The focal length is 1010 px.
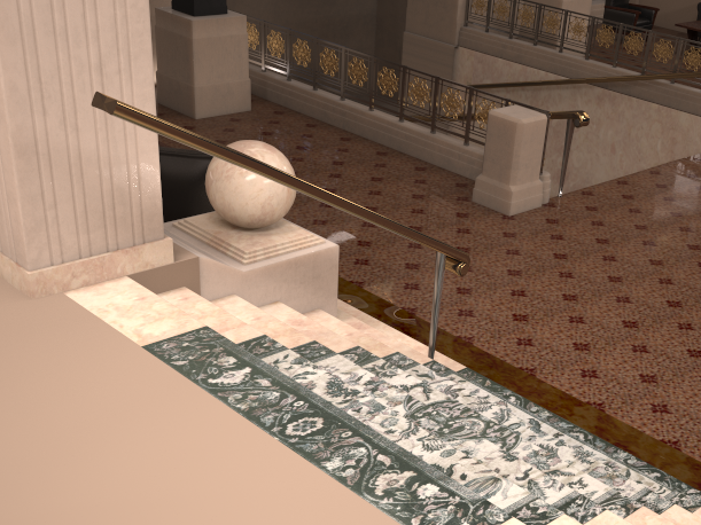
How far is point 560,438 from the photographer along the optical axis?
5050 mm

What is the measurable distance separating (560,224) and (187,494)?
19.6ft

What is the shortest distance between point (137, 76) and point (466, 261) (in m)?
2.00

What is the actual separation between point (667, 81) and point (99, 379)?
10373mm

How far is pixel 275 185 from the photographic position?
18.7 ft

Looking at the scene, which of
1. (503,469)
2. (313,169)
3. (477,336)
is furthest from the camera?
(313,169)

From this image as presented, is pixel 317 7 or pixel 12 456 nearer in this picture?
pixel 12 456

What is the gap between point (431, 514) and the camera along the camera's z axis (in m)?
3.35

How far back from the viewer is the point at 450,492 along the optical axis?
347 centimetres

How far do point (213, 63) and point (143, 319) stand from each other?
6.73m

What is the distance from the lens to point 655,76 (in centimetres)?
1252

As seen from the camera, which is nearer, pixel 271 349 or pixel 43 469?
pixel 43 469

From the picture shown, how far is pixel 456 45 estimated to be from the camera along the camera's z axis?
1517 centimetres

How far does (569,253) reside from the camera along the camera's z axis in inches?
321

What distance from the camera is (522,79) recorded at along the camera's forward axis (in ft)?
47.2

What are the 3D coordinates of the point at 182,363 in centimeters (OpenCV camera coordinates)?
(-69, 42, 424)

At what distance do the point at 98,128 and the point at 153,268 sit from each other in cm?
73

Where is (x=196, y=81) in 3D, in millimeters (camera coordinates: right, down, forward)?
(-1533, -1782, 10866)

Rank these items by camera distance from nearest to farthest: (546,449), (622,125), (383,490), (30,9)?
(383,490) → (30,9) → (546,449) → (622,125)

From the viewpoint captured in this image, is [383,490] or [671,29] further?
[671,29]

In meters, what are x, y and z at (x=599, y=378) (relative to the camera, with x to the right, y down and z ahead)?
(1.57, 0.72, 6.27)

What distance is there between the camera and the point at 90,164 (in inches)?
187

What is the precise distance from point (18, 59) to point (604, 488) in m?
2.98
